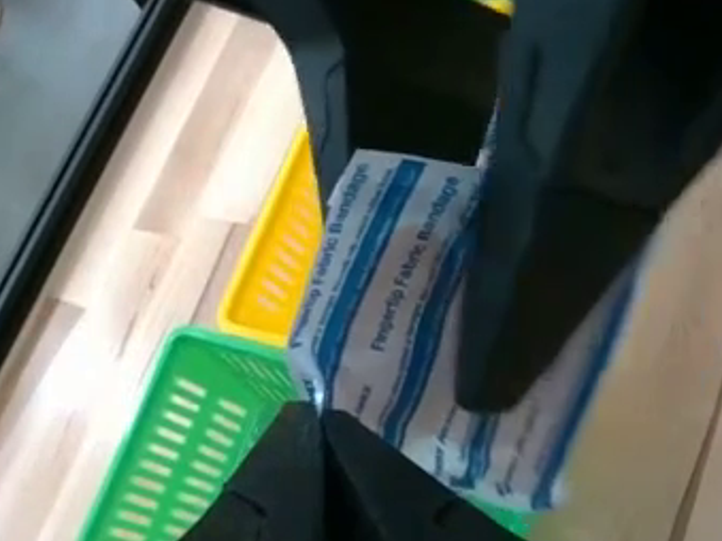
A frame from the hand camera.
Where along the depth axis is the spot at (x=354, y=539), counting from the camera?
A. 8 centimeters
B. 3 centimeters
C. 5 centimeters

A

If I'm looking through this camera, how far away is the spot at (x=20, y=86)?
A. 27 centimeters
B. 57 centimeters
C. 242 centimeters
D. 117 centimeters

C

Given 20 centimeters, is the spot at (x=116, y=380) nearer the camera than that?
A. Yes
B. No

B

does the spot at (x=563, y=143) sit closer to the lens than the spot at (x=173, y=365) does
A. No
B. Yes

B

Does the camera see the spot at (x=284, y=516) from a shorter distance than the spot at (x=118, y=461)?
A. No
B. Yes

B

How distant is the spot at (x=563, y=143) from the spot at (x=173, y=365)?
A. 147 centimeters
B. 77 centimeters
C. 40 centimeters
D. 21 centimeters

D

